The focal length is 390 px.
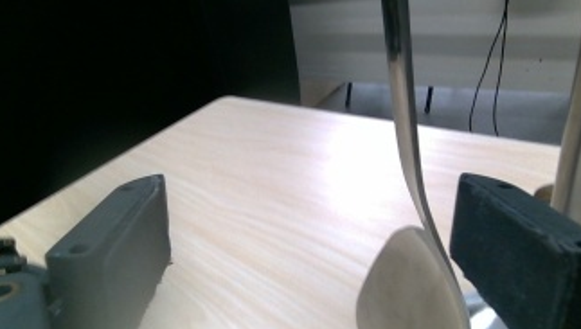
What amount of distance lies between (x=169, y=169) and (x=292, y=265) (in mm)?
268

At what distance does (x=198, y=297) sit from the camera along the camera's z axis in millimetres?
328

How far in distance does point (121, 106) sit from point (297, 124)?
1100 mm

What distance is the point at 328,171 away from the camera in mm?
453

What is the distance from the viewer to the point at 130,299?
0.075 meters

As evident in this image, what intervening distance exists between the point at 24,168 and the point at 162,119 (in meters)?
0.549

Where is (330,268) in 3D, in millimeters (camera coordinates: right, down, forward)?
(33, 88, 328)

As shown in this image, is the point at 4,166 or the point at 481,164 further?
the point at 4,166

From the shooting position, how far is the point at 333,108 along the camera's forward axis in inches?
86.07

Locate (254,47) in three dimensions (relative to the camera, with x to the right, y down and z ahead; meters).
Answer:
(-0.137, -0.440, 1.474)

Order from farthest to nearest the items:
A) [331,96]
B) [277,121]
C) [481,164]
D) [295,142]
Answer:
1. [331,96]
2. [277,121]
3. [295,142]
4. [481,164]

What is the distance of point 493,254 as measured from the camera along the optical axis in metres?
0.087

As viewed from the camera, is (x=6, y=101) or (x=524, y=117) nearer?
(x=6, y=101)

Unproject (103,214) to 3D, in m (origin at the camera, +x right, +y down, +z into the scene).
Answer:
(-0.037, 0.010, 0.076)

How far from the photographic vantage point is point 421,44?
4.831ft

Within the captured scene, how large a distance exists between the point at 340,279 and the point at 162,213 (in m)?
0.248

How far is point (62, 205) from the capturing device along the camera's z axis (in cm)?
51.1

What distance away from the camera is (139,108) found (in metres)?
1.507

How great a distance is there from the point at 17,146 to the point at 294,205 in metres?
1.157

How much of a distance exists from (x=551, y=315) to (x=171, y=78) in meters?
1.667

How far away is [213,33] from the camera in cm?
156.2

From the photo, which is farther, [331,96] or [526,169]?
[331,96]

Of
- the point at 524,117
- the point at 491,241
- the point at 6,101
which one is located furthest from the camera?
the point at 524,117
